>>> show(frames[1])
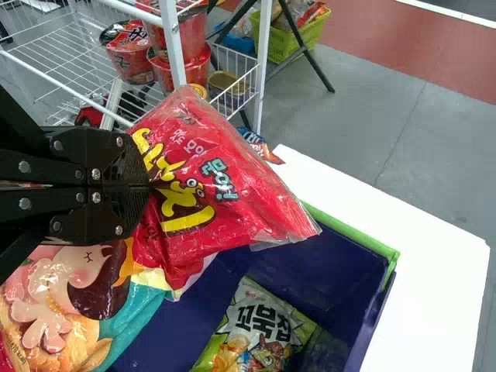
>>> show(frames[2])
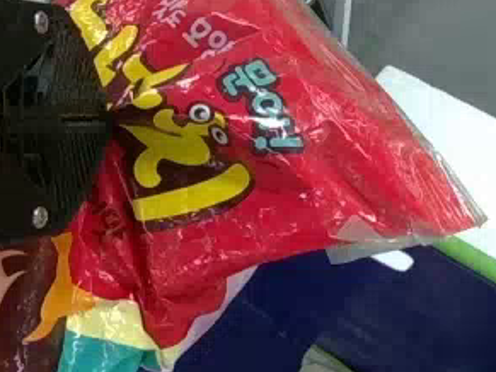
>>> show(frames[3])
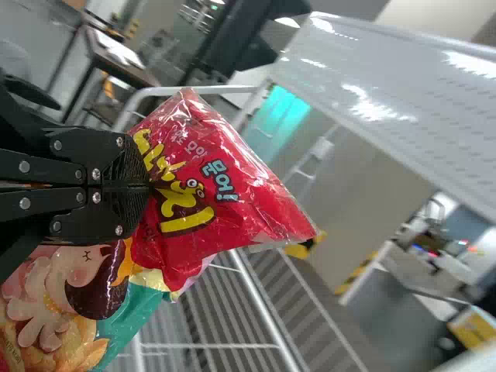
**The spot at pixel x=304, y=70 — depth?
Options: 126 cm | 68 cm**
68 cm

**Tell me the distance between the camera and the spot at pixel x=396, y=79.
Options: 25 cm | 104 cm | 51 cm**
51 cm

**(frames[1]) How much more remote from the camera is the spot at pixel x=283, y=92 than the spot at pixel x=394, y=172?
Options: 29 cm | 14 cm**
29 cm

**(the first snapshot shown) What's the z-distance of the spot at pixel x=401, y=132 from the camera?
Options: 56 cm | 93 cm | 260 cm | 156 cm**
156 cm

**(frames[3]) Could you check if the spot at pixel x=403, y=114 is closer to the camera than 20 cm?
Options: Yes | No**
No

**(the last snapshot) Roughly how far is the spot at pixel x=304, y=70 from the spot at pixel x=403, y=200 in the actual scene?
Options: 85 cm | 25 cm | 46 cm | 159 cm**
159 cm

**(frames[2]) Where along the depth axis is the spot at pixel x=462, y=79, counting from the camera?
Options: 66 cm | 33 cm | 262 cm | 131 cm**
131 cm

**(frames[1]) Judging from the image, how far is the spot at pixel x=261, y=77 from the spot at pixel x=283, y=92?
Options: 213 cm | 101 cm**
101 cm

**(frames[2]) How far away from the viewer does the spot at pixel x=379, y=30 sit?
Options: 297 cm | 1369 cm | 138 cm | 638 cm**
138 cm

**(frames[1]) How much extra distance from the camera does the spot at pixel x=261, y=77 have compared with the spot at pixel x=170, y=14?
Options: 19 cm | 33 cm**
33 cm

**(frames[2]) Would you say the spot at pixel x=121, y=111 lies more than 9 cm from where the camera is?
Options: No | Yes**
Yes

